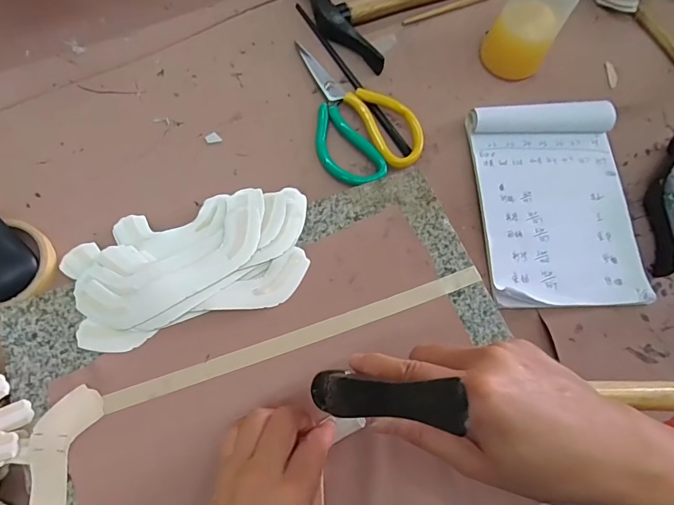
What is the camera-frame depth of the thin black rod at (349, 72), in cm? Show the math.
Edges: (296, 7), (409, 154)
Actual span parallel to the image plane ≈ 19.9 cm
Apparent span = sqrt((409 - 296)^2 + (154 - 7)^2) = 185 px
Focal length ≈ 420 px
Depth = focal length * actual span / apparent span = 420 * 19.9 / 185 = 45.2 cm
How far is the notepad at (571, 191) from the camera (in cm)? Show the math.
Edges: (545, 103), (579, 307)
Actual span parallel to the image plane ≈ 19.8 cm
Apparent span = sqrt((579 - 545)^2 + (307 - 103)^2) = 207 px
Depth = focal length * actual span / apparent span = 420 * 19.8 / 207 = 40.2 cm
